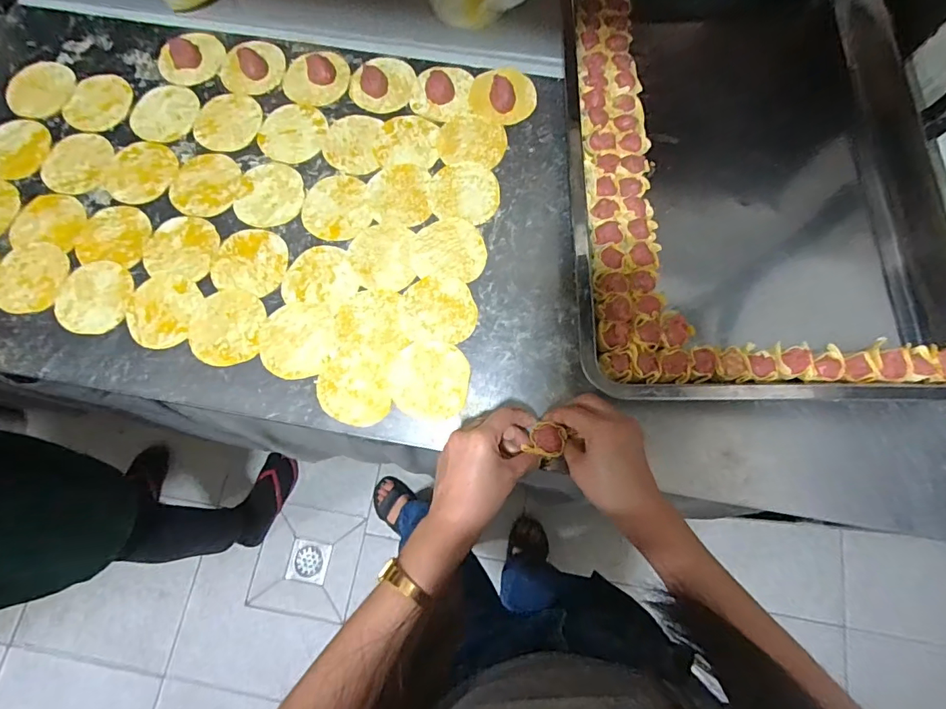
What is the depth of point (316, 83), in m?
0.588
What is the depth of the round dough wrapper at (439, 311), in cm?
51.8
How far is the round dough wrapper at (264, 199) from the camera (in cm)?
55.9
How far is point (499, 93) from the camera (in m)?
0.577
